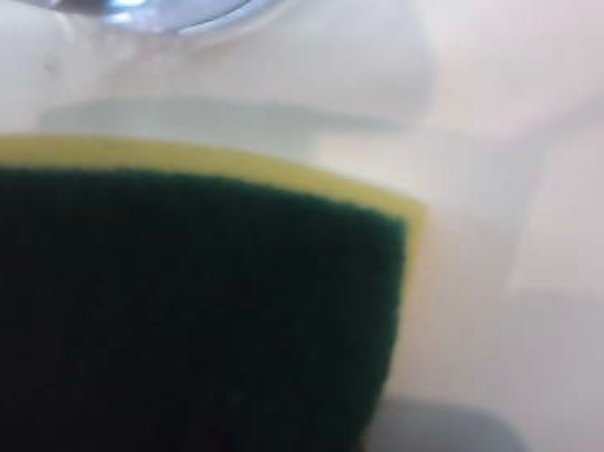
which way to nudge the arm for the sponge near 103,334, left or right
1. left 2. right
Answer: 1. left
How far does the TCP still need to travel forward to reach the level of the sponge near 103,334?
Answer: 0.3 inches
